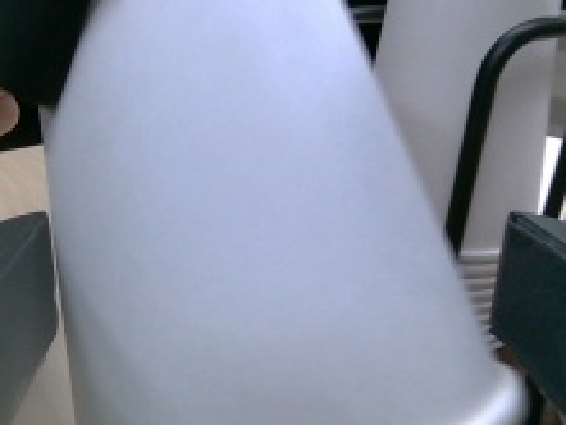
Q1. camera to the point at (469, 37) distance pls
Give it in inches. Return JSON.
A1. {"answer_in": 7.0}

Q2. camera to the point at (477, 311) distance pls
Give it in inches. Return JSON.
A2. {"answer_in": 8.2}

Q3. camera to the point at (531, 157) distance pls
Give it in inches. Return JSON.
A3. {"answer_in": 7.7}

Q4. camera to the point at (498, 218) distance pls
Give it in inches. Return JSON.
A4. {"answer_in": 7.8}

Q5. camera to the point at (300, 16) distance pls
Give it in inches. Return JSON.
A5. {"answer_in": 3.3}

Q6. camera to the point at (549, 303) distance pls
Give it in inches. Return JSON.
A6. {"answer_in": 3.6}

